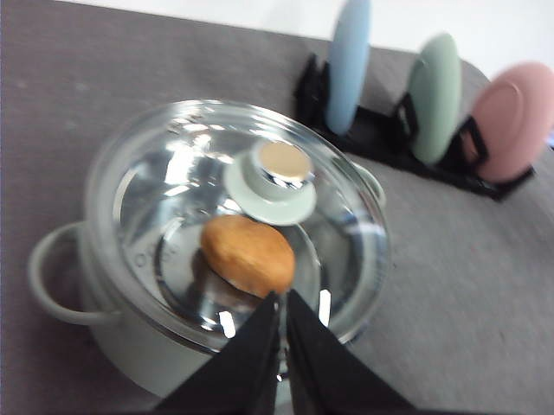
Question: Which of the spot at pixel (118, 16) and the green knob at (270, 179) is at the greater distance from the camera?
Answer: The spot at pixel (118, 16) is further.

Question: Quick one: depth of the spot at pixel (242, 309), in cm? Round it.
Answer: Somewhere near 38 cm.

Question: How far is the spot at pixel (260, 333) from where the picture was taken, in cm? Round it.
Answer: Close to 10 cm.

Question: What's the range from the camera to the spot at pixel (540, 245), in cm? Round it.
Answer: The camera is 69 cm from the spot at pixel (540, 245).

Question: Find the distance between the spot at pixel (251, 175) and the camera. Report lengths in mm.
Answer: The depth is 271 mm.

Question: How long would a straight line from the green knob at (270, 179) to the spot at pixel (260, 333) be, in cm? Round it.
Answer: Roughly 17 cm.

